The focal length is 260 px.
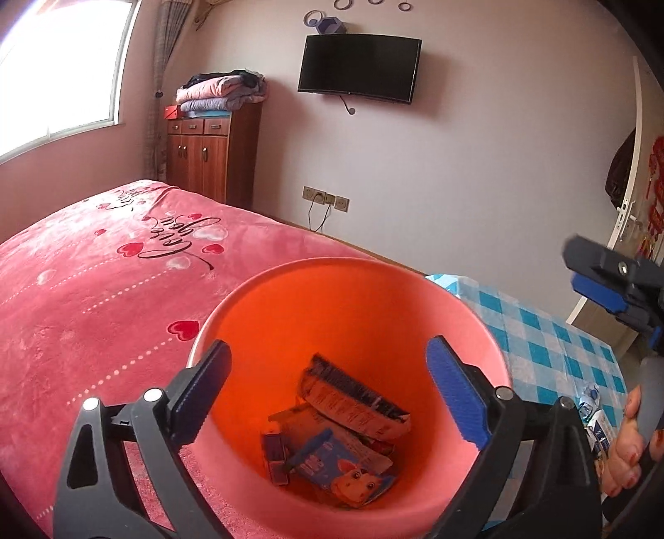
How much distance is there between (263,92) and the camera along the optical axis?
1.469 meters

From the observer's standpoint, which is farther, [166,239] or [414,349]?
[166,239]

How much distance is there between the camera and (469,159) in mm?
1165

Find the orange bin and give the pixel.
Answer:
[291, 298]

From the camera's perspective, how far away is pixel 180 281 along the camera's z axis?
50.7 cm

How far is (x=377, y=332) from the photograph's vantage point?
0.263 m

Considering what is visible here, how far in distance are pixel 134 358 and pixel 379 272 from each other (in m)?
0.419

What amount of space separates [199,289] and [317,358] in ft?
1.188

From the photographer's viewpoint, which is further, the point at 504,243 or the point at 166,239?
the point at 504,243

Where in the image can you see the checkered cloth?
(552,352)

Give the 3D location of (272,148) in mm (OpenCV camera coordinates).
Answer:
(-411, -911, 1713)

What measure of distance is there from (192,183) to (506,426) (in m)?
2.252

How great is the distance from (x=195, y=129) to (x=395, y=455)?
2.171m

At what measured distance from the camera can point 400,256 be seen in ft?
5.365

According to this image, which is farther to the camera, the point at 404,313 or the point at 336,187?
the point at 336,187

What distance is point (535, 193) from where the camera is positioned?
104.2cm

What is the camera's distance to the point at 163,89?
1.525 metres

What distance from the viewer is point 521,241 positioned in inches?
46.97

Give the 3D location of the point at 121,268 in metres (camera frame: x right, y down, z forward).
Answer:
(-0.524, -0.005, 0.490)
